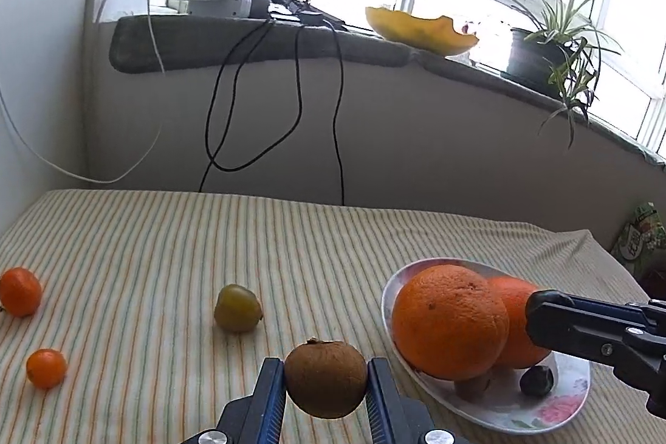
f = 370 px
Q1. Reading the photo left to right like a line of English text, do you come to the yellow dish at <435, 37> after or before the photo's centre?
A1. after

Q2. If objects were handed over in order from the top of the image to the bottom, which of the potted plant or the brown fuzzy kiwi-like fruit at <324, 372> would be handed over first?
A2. the potted plant

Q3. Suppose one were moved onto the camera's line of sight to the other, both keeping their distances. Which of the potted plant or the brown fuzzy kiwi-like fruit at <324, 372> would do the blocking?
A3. the brown fuzzy kiwi-like fruit

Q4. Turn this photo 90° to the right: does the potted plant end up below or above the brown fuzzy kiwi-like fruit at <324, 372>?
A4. below

